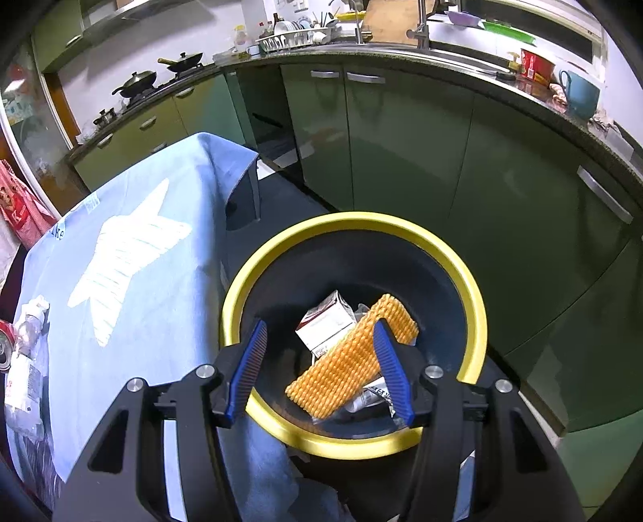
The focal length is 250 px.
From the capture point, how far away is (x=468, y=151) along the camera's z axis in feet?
1.382

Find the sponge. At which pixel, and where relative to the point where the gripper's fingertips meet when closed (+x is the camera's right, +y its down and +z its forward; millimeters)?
[345, 361], offset (23, 52, 81)

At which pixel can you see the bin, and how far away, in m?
[474, 304], 0.182 m

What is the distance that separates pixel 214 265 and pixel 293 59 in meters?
0.883

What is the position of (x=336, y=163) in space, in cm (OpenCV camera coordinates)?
(7.0, -39.4, 92.1)

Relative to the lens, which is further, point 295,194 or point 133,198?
point 295,194

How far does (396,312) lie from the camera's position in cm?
22.1

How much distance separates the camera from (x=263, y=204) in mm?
1379

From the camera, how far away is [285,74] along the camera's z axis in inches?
30.60

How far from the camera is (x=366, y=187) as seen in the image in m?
0.847

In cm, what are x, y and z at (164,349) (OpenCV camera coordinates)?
(-11.2, 6.3, 14.7)

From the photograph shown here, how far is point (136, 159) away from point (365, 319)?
1.884 metres

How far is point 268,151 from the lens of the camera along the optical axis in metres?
1.482

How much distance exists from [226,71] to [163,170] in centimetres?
151.9

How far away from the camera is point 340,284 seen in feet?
1.003

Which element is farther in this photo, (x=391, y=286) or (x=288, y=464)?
(x=391, y=286)

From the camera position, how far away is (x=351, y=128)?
709 mm

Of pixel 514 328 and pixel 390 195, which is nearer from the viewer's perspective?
pixel 514 328

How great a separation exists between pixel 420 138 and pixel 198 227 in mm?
543
